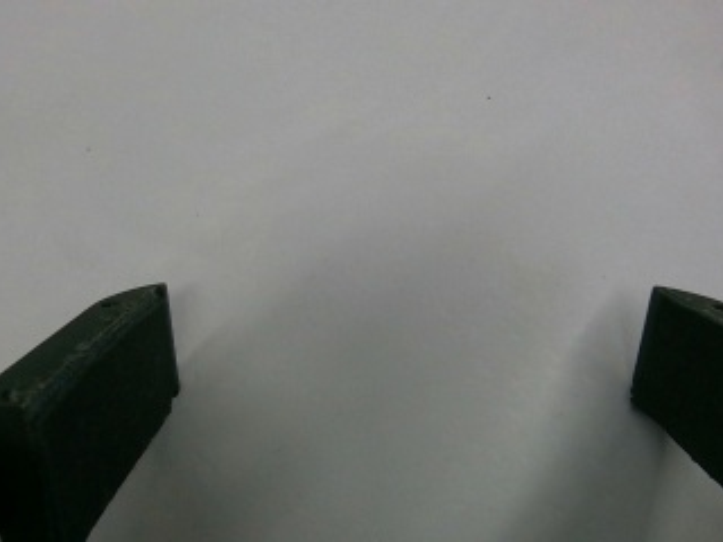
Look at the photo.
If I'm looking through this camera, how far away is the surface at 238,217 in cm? 11.6 centimeters
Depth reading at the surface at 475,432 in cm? 9.4 centimeters
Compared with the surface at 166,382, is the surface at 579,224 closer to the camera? no
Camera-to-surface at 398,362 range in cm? 10.0 centimeters
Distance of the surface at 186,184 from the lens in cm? 12.1 centimeters
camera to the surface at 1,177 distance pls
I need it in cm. 12.2 centimeters
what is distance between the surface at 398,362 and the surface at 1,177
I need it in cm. 10.9 centimeters
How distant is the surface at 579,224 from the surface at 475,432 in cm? 5.5 centimeters
